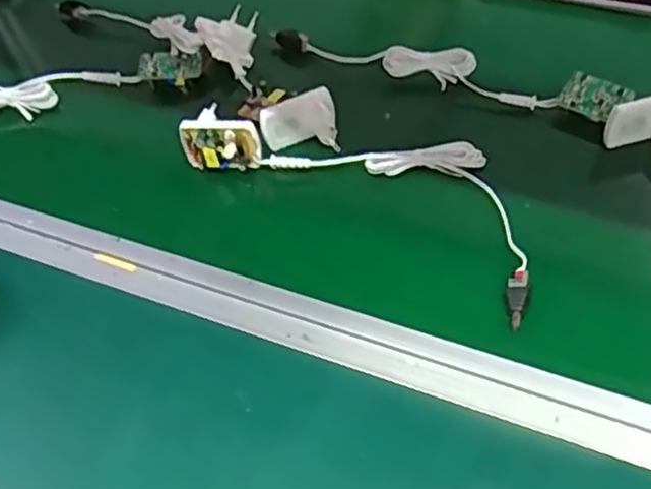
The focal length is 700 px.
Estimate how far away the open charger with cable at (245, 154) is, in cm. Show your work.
Edges: (181, 120), (528, 295)
True size ≈ 29.0 cm
Size in the image = √((528 - 181)² + (295 - 120)²) = 389 px
Depth = focal length × true size / size in the image = 700 × 29.0 / 389 = 52.2 cm
